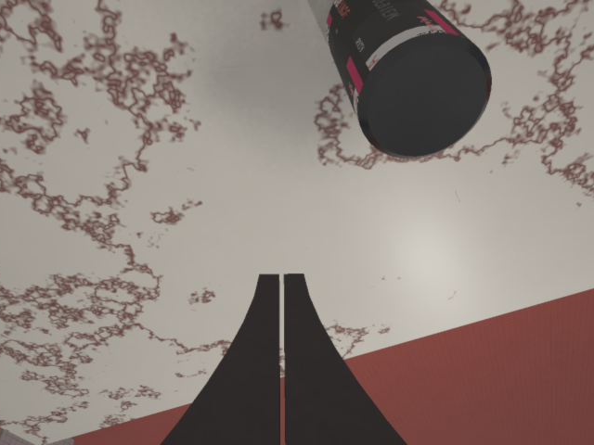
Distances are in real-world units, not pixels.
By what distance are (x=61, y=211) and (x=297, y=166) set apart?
211 millimetres

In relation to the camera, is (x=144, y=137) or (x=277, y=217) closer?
(x=144, y=137)

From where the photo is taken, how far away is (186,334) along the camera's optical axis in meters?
0.52

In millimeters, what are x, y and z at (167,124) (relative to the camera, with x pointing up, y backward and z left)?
(76, -345, 100)

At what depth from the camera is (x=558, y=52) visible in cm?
33.6

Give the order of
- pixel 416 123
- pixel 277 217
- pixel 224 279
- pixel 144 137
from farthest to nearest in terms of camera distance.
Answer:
pixel 224 279 → pixel 277 217 → pixel 144 137 → pixel 416 123

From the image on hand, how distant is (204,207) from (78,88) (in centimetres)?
13.8

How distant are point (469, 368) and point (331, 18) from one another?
8.261 ft

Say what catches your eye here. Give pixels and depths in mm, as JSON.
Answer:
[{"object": "can", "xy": [407, 74], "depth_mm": 207}]

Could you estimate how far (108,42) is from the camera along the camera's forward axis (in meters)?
0.30

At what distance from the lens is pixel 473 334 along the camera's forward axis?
2227 mm

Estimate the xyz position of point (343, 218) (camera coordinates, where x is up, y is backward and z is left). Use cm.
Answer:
(0.4, -42.5, -4.4)

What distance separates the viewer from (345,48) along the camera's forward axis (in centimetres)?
24.9

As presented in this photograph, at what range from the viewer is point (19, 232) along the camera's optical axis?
1.314ft

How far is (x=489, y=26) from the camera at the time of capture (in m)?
0.32

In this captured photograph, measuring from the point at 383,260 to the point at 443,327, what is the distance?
6.19 inches

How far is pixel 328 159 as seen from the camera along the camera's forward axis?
0.38 m

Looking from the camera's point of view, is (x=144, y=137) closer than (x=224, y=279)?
Yes
